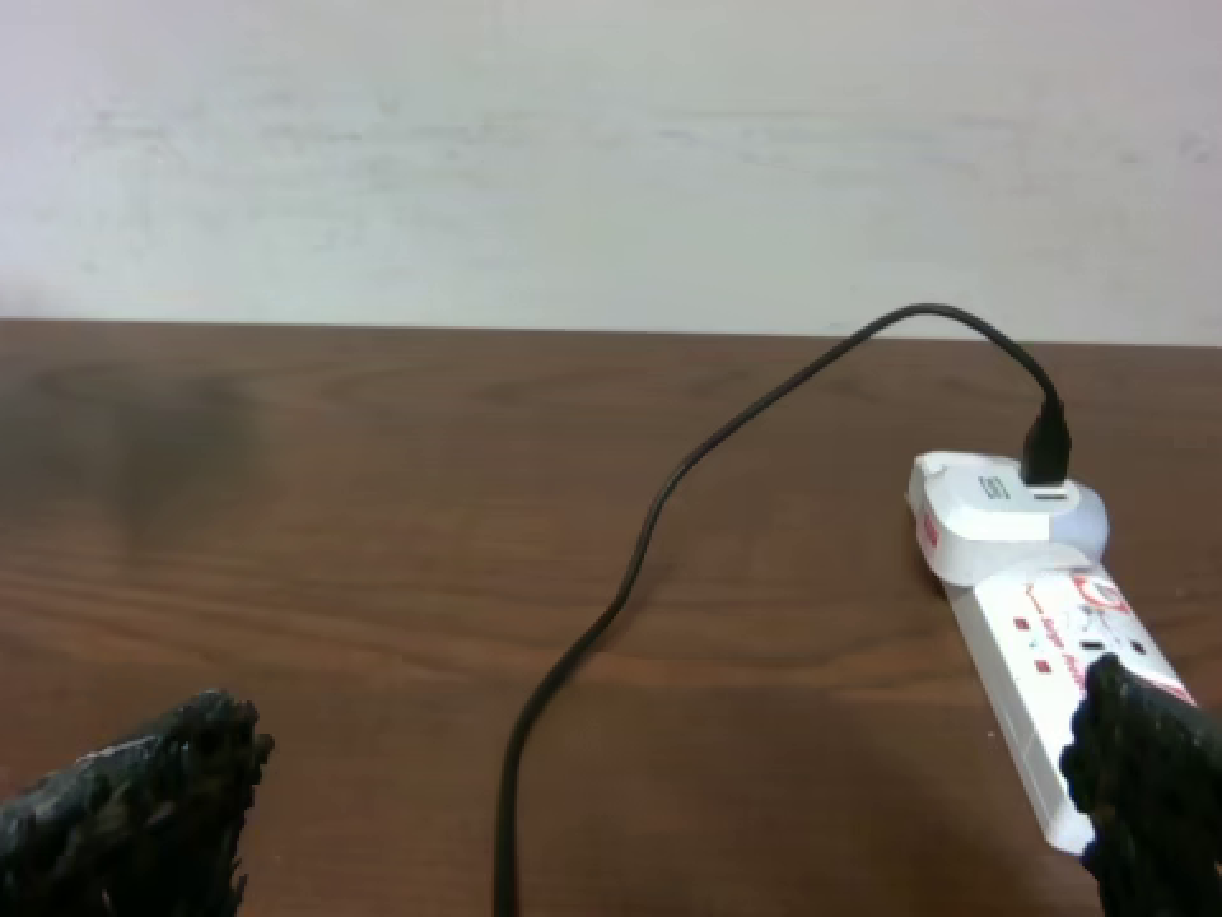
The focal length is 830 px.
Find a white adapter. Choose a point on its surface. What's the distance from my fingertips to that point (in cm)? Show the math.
Where the fingertips would meet: pixel (637, 758), depth ≈ 9.5 cm
White adapter: pixel (1011, 536), depth ≈ 32.5 cm
Ahead = object depth - fingertip depth = 32.5 - 9.5 = 23.0 cm
Right of the fingertips ≈ 14.7 cm
Down from the fingertips ≈ -0.3 cm
Distance = sqrt(ahead^2 + right^2 + down^2) = sqrt(23.0^2 + 14.7^2 + (-0.3)^2) = 27.3 cm
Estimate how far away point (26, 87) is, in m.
0.556
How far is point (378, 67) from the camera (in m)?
0.536
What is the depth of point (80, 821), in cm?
6.9
